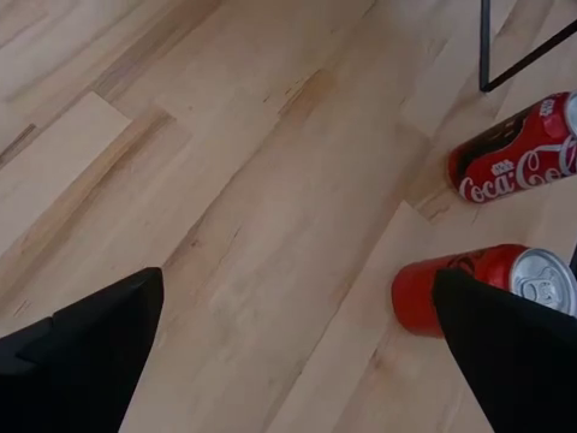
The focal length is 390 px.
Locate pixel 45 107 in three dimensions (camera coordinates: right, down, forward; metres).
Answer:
(-0.191, -0.085, 0.293)

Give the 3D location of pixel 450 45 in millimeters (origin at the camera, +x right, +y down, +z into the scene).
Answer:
(182, -194, 451)

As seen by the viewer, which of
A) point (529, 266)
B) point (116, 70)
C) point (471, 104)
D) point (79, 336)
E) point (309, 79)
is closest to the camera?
point (79, 336)

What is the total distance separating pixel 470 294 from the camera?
0.303ft

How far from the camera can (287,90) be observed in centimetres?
36.7

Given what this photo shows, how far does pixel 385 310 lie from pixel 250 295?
0.122 metres

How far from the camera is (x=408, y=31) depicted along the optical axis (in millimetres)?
435

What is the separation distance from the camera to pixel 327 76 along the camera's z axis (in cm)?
38.6

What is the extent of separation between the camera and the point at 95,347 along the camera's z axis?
0.070 meters

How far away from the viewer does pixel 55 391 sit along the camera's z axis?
5.9cm

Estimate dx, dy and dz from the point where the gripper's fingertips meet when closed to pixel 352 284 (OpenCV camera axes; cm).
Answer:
(5.2, 3.9, 23.2)

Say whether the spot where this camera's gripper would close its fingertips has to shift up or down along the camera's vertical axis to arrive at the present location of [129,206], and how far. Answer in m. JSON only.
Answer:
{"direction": "up", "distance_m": 0.028}

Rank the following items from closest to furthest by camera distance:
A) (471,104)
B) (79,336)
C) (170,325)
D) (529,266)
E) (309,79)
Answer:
(79,336)
(529,266)
(170,325)
(309,79)
(471,104)

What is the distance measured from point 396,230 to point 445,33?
0.819 ft

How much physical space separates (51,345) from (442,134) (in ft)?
1.381

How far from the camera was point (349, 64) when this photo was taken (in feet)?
1.306

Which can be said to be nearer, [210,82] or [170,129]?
[170,129]

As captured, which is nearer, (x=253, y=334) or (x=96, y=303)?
(x=96, y=303)

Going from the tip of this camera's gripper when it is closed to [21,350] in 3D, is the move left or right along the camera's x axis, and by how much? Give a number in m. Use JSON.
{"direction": "left", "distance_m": 0.045}

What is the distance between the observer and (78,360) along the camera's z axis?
6.5cm

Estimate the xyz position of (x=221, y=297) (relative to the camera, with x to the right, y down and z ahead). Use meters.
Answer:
(-0.053, 0.064, 0.303)

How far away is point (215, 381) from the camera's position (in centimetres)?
28.7

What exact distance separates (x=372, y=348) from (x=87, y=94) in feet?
1.037

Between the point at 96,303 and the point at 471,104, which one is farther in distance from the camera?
the point at 471,104

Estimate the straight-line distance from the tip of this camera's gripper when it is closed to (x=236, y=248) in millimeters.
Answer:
211

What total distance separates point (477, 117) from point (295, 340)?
316 mm

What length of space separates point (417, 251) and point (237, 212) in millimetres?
174
